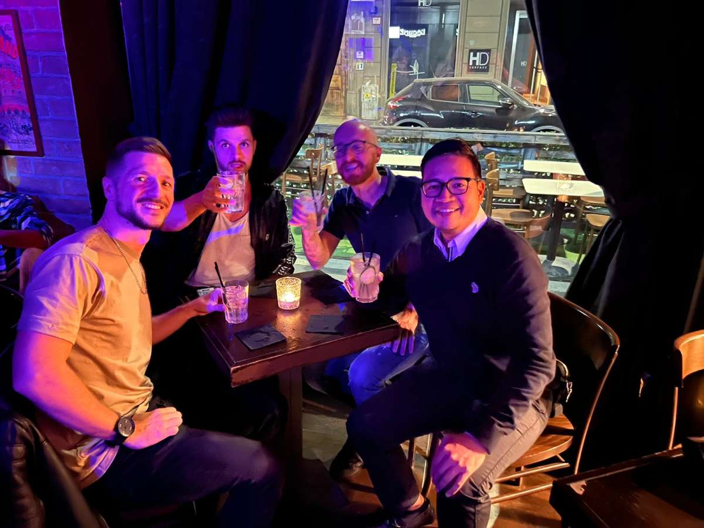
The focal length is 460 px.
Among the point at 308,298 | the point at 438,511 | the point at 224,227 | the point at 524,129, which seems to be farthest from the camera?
the point at 524,129

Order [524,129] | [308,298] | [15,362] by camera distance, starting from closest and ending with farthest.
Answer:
[15,362]
[308,298]
[524,129]

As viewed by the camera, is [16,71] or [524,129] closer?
[16,71]

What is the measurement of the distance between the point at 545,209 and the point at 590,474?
3.17 metres

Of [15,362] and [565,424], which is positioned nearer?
[15,362]

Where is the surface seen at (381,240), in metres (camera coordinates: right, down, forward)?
(0.14, -0.11, 2.15)

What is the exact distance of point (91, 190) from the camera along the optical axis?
2328 millimetres

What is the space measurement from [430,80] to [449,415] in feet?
7.17

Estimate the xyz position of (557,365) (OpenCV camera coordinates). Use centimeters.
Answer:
(71, 35, 161)

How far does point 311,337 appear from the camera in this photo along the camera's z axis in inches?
57.9

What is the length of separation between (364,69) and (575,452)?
7.32 ft

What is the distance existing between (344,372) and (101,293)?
1.27 m

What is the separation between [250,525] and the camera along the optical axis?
136 centimetres

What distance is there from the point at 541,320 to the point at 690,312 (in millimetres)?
875

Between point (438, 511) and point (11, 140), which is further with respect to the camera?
point (11, 140)

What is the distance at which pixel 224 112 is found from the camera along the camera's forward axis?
79.0 inches

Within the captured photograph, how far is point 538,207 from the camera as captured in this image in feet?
13.0

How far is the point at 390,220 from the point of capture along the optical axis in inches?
83.7

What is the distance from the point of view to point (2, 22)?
208cm

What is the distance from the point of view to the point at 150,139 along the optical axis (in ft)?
4.79

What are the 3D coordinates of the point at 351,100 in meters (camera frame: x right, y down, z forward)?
(0.00, -0.98, 2.76)

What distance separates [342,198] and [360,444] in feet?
3.72

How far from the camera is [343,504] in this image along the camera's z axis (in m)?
1.86
